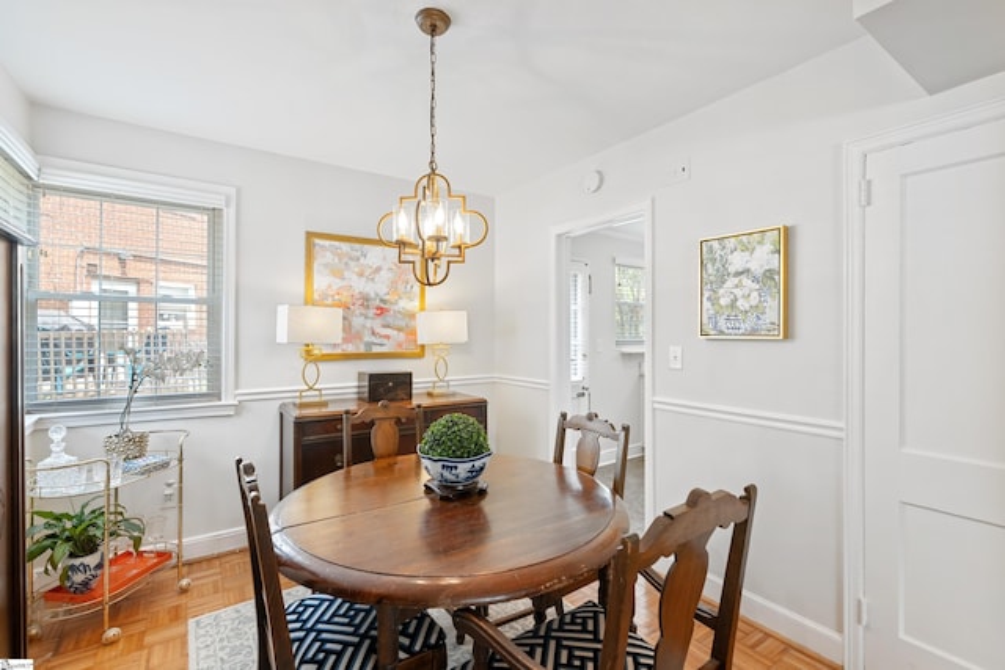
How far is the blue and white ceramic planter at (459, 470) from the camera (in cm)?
166.0
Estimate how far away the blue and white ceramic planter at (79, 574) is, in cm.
225.0
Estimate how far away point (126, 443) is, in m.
2.512
